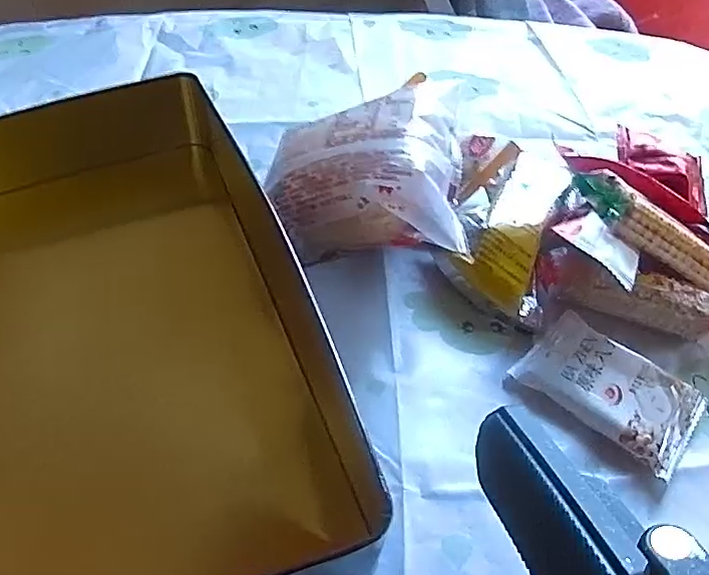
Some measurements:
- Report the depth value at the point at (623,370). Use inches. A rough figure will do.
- 10 in or so.
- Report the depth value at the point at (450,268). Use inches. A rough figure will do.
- 12 in or so.
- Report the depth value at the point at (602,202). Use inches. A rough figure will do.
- 11 in or so.
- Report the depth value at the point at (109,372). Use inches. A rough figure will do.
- 10 in or so.
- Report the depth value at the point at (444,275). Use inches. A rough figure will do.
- 12 in or so.
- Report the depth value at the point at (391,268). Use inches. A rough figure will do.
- 12 in or so.
